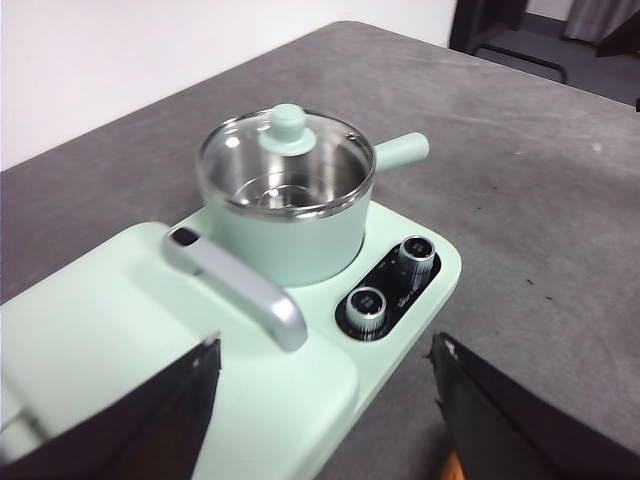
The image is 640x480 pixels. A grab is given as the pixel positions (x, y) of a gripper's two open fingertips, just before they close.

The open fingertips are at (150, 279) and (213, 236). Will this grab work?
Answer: No

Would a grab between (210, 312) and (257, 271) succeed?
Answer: Yes

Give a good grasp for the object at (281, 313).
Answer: [[208, 321], [275, 276]]

